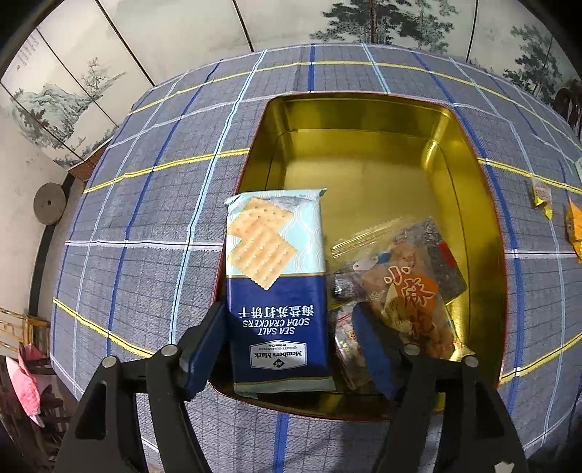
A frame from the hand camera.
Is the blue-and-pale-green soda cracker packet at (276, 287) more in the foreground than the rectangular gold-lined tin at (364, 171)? Yep.
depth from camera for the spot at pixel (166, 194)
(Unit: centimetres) Roughly 22.4 cm.
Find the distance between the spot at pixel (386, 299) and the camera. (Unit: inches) About 4.1 in.
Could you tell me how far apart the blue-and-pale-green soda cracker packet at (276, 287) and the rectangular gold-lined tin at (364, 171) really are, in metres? I'd say 0.136 m.
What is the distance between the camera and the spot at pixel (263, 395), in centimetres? About 10.5 cm.
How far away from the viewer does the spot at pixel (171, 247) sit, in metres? Roughly 0.196 m.
